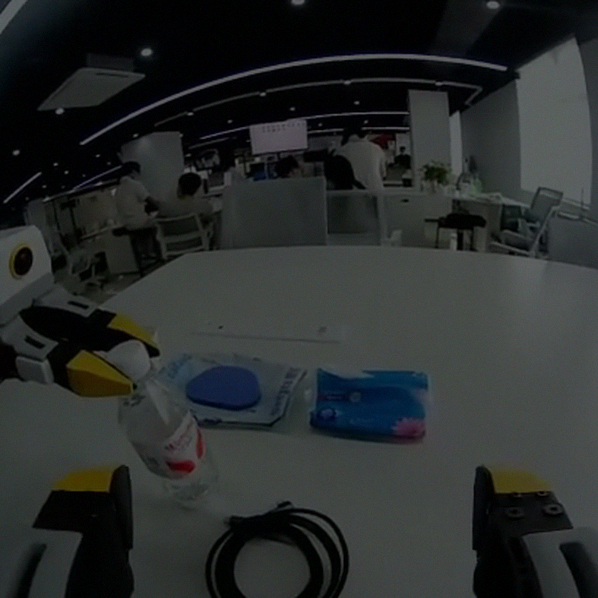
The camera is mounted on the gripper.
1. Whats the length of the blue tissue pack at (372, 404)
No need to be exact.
Measured end to end, the blue tissue pack at (372, 404) is approximately 14 cm.
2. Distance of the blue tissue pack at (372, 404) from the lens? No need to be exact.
From the lens, the blue tissue pack at (372, 404) is about 34 cm away.
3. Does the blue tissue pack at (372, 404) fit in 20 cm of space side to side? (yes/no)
yes
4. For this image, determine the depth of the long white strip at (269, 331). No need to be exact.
The camera's distance to the long white strip at (269, 331) comes out to 57 cm.
